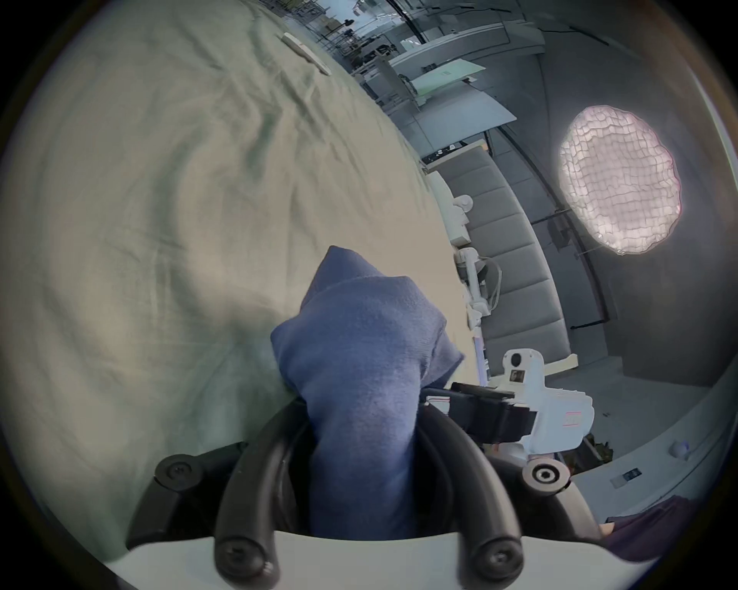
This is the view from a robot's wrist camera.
How far does pixel (216, 295) lie from the point of view of this shot?
[A] 18.2 inches
[B] 5.7 inches
[C] 3.2 inches
[D] 10.2 inches
Answer:
C
What is the distance between the camera and pixel (177, 256)?
[A] 2.7 inches
[B] 1.2 inches
[C] 0.6 inches
[D] 0.3 inches
Answer:
A
Distance from camera to pixel (210, 269): does it exceed 8 inches?
[A] No
[B] Yes
Answer:
A
What's the z-distance of pixel (241, 353) from the camera?
[A] 3.3 inches
[B] 5.5 inches
Answer:
A
Is pixel (227, 308) at a shallower depth than pixel (243, 121)?
[A] Yes
[B] No
Answer:
A
